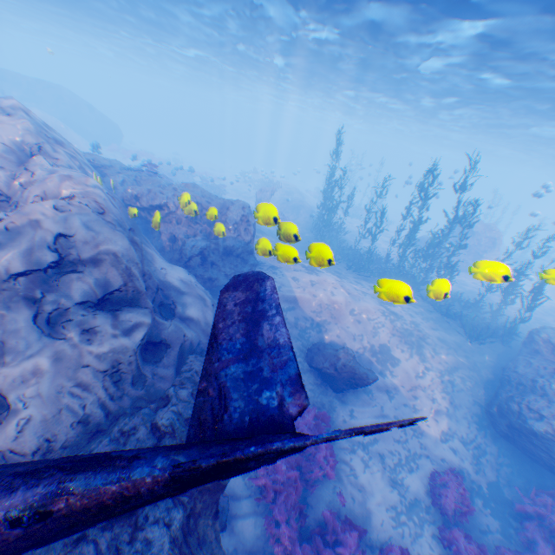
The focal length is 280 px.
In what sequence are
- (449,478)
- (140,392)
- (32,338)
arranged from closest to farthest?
(32,338) → (140,392) → (449,478)

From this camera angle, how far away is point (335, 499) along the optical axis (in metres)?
7.88

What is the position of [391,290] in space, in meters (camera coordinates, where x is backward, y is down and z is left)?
(-4.86, 0.24, -2.00)

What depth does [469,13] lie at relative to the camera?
11.1m

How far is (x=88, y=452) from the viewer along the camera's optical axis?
181 inches

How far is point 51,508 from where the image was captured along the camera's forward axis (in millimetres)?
2730

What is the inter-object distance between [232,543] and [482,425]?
9886 mm

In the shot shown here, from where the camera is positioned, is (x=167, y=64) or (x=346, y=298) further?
(x=167, y=64)

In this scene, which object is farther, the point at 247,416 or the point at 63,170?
the point at 63,170

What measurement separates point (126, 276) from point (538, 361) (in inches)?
634

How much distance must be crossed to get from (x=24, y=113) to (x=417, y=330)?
59.0 feet

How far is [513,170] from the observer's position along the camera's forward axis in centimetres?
6022

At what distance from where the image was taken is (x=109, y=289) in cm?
628

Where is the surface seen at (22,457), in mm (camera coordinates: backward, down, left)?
(-4633, 3004, 4264)

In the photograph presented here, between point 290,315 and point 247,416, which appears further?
point 290,315

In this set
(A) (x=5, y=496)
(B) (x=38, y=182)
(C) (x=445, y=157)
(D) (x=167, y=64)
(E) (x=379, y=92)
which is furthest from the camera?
(C) (x=445, y=157)

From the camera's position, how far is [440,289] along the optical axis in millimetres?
5574

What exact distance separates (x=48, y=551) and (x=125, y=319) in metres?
3.73

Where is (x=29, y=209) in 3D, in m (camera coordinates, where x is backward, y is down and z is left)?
(-5.89, -1.45, 5.27)

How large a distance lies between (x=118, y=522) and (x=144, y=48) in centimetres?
4436

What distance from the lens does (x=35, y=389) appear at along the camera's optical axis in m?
4.90

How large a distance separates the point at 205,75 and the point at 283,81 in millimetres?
16243

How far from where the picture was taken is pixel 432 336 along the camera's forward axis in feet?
44.2
